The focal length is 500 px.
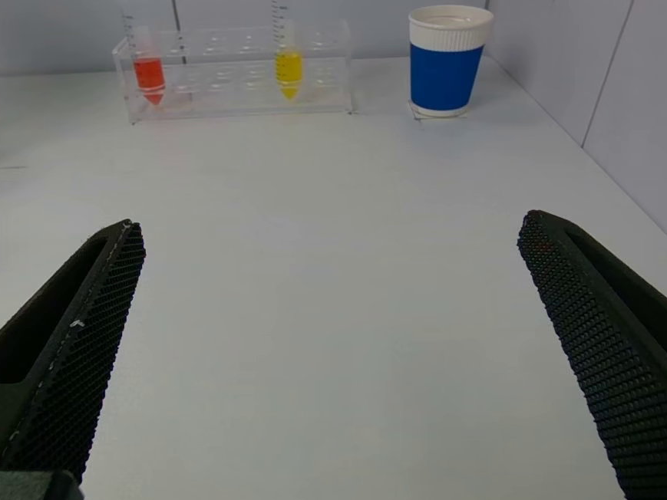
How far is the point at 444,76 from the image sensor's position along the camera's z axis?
1.571 feet

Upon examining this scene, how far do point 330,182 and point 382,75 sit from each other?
0.259 meters

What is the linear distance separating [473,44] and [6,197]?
0.430 metres

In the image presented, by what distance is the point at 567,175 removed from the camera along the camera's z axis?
0.423m

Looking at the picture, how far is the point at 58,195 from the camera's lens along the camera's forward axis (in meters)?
0.403

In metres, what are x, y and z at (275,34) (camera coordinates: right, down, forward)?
(-0.058, -0.215, 0.494)

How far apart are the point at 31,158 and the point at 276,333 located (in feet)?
1.101

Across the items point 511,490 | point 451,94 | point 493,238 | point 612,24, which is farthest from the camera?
point 451,94

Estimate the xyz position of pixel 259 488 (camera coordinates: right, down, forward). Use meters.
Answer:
(-0.032, 0.103, 0.213)

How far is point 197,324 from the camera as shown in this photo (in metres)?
0.289

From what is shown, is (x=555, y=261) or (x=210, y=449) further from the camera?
(x=210, y=449)

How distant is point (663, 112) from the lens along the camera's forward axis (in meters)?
0.357

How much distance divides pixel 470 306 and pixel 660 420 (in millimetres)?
229

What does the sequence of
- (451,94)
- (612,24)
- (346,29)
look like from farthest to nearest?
(346,29)
(451,94)
(612,24)

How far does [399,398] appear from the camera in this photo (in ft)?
0.824

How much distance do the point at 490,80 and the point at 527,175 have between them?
215 millimetres

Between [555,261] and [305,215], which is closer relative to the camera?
[555,261]

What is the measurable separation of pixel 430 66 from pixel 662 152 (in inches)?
8.14

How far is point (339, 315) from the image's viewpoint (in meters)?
0.296

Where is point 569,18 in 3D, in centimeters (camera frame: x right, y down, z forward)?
(21.3, -21.0, 46.9)

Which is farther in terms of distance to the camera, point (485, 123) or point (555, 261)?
point (485, 123)

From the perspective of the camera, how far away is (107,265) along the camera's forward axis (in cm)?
10.2

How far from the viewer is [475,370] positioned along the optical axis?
0.872 feet
